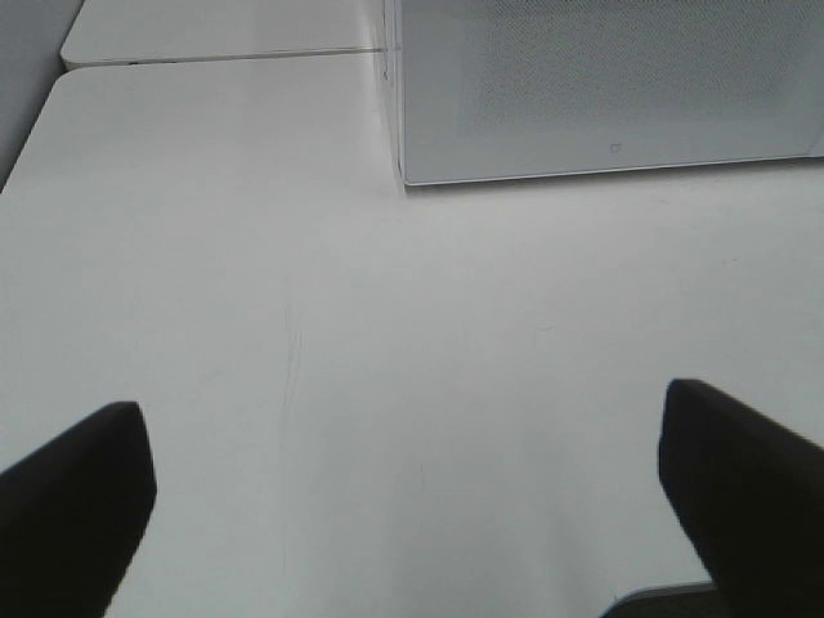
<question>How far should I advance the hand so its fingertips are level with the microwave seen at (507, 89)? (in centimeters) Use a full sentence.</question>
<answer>Measured along the approach axis, the fingertips are short of the microwave seen at (507, 89) by 38.1 centimeters.</answer>
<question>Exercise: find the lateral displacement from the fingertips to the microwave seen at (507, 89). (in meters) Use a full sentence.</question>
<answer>The left/right displacement of the microwave seen at (507, 89) relative to the tool tip is 0.077 meters to the right.</answer>
